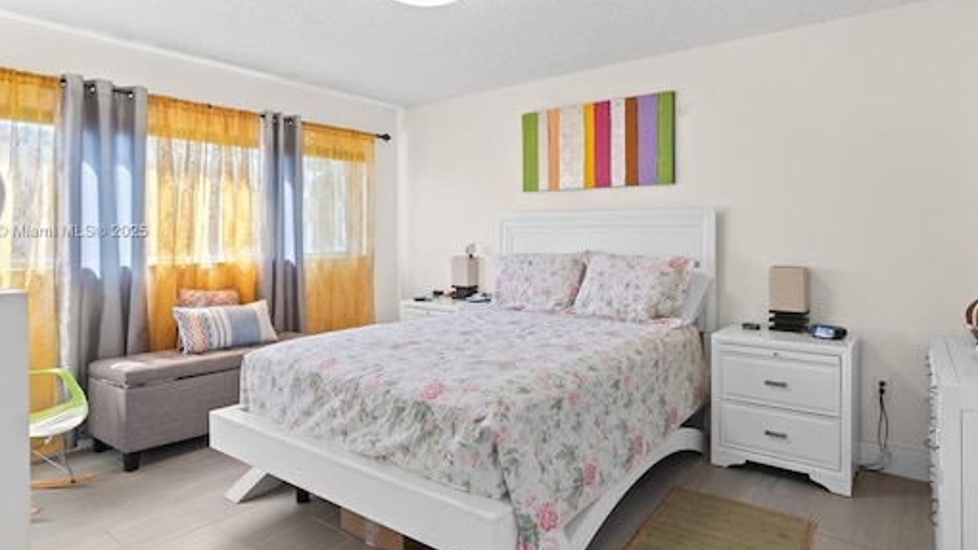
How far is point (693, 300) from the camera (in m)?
3.487
